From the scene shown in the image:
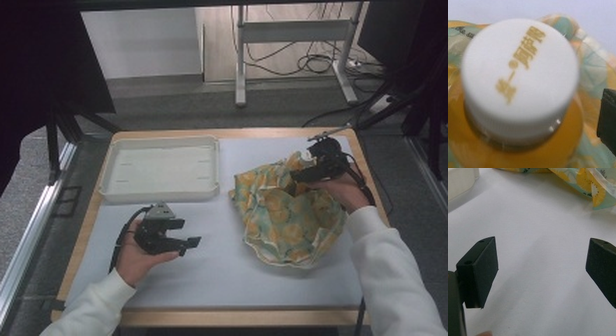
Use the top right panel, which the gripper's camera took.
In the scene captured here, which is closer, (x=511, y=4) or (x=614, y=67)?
(x=614, y=67)

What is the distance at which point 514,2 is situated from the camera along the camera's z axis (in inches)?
11.03

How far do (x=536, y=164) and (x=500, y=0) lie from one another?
239 millimetres

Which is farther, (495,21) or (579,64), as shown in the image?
(495,21)

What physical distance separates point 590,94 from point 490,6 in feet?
0.580

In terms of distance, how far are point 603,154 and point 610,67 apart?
62 mm

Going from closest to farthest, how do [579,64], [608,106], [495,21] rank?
[608,106] → [579,64] → [495,21]

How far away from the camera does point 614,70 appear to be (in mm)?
161

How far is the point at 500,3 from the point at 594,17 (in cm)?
11.6

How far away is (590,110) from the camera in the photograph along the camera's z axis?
0.564 feet

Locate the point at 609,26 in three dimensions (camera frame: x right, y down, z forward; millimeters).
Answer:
(90, -67, 281)

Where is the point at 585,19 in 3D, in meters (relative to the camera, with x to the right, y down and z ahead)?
(0.063, -0.077, 0.281)

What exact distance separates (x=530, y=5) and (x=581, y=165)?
7.82 inches

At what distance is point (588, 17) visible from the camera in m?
0.283

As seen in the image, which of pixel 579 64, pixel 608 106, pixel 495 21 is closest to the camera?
pixel 608 106

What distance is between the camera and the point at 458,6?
0.878 ft

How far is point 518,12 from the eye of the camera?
27.4cm

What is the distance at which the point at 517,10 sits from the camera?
10.85 inches

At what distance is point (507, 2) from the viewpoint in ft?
0.915

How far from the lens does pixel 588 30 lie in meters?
0.276

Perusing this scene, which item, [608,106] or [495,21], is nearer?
[608,106]

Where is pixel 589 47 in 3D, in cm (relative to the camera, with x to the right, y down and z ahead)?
(3.9, -2.5, 16.0)

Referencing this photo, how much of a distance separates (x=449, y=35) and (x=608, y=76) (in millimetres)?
111
